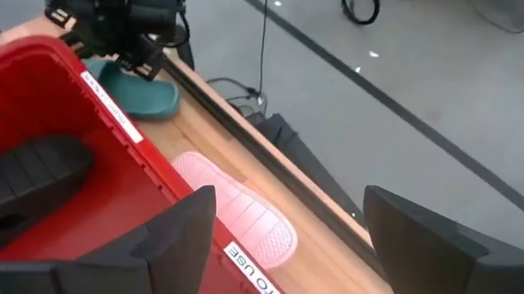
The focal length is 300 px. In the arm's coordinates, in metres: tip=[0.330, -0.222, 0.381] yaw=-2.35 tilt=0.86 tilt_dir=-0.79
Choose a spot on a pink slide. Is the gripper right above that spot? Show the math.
Pink slide: at (237, 210)
Going straight down, the gripper lands at: (271, 279)
Error right in the picture ≈ -0.050 m
Error up in the picture ≈ 0.088 m
Picture right, in the arm's axes = (cos(yaw), sin(yaw)) = (cos(-2.35), sin(-2.35)) = (-0.703, -0.711)
Picture up, in the arm's axes = (-sin(yaw), cos(yaw)) = (0.711, -0.703)
Move = error right × picture right + error up × picture up = -0.050 × (-0.703, -0.711) + 0.088 × (0.711, -0.703) = (0.098, -0.026) m
Target = tip + move = (0.330, -0.222) + (0.098, -0.026) = (0.428, -0.248) m
Length of the move = √(0.098² + (-0.026)²) = 0.101 m
Lined up (within 0.02 m)? 0.101 ≥ 0.02, so no
